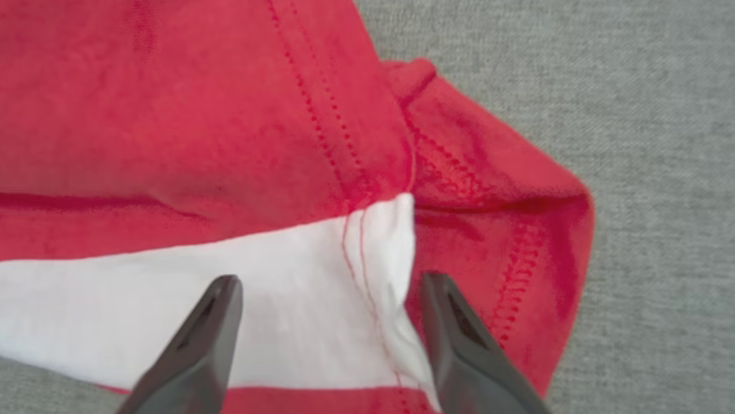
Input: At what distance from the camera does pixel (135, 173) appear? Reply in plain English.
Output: Depth: 10.2 centimetres.
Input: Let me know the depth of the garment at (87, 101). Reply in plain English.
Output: Estimated at 10.0 centimetres.
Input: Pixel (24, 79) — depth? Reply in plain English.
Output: Looks like 9.8 centimetres.
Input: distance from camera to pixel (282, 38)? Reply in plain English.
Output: About 10.6 centimetres from the camera.
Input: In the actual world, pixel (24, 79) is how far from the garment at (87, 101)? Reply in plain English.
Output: Around 1.5 centimetres.
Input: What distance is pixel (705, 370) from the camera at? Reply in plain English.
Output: Approximately 10.5 centimetres.
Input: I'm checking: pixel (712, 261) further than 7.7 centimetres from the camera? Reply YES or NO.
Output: YES
